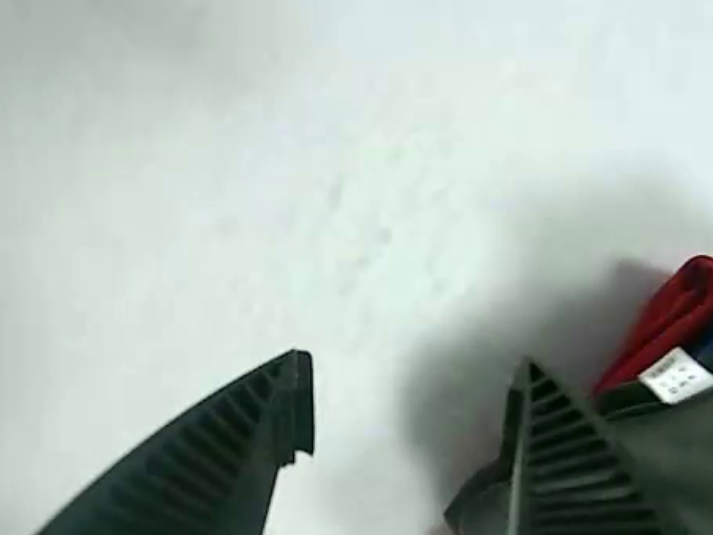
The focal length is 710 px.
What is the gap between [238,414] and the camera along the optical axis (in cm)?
11.3

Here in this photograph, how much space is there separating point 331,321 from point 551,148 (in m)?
0.107

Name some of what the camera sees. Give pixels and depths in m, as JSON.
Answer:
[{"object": "red shirt", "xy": [677, 309], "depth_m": 0.254}]

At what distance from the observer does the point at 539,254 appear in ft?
0.884

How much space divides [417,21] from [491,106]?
4.1 centimetres

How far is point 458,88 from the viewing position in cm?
26.4

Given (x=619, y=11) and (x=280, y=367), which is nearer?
(x=280, y=367)

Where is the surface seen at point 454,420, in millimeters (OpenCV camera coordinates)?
(36, 57, 263)

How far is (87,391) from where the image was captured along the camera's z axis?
238mm

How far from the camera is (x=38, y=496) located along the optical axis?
234 mm

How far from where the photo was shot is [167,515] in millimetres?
91

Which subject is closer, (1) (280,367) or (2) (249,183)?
(1) (280,367)

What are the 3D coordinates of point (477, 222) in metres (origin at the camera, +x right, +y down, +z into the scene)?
(0.045, -0.017, 0.265)

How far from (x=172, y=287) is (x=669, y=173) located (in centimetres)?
19.5

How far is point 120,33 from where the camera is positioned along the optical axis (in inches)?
9.48

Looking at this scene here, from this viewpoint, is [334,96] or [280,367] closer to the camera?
[280,367]

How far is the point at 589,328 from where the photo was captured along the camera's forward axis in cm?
27.3

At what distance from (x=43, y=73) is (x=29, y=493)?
0.456ft
